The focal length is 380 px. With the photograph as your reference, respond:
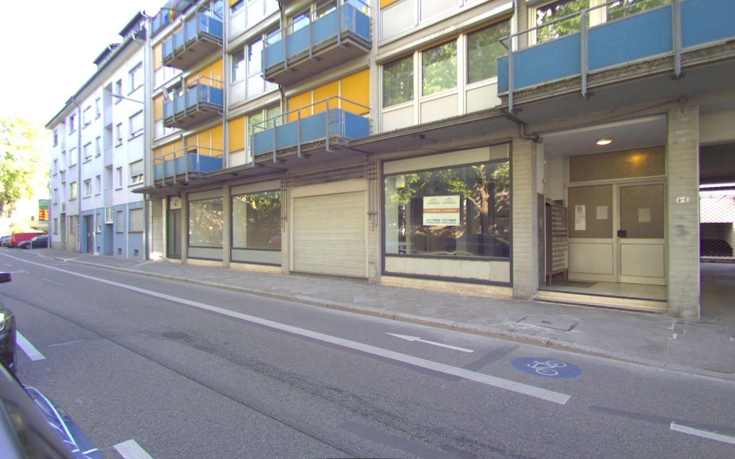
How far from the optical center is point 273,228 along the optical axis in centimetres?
2216

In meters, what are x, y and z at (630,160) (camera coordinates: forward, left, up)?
(8.78, -6.19, 1.51)

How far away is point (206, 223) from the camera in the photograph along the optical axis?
63.0ft

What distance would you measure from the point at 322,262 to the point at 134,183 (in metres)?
17.9

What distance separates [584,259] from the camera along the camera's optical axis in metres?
9.31

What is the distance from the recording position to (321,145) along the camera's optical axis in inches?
391

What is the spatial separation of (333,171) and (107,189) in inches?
924

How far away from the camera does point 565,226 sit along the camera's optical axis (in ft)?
31.3

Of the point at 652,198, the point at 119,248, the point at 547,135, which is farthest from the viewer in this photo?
the point at 119,248

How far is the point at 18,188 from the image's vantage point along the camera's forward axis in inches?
2986

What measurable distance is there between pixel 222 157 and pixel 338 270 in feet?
26.2

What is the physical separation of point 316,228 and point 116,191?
19589 millimetres

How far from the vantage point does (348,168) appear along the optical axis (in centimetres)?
1119

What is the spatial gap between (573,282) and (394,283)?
427 centimetres

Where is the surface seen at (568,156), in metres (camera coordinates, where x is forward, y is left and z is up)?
(9.53, -5.17, 1.73)

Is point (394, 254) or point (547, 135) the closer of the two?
point (547, 135)

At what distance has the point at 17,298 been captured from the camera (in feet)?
31.0

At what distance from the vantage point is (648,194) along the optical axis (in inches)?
335

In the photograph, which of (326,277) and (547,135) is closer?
(547,135)

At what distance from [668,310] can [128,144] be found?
2691 centimetres

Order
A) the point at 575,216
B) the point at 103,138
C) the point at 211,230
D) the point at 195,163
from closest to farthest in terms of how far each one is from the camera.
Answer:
the point at 575,216 < the point at 195,163 < the point at 211,230 < the point at 103,138

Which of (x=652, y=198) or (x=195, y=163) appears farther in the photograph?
(x=195, y=163)

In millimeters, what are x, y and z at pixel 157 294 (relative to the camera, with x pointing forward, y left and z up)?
(10324, 5529, -1750)
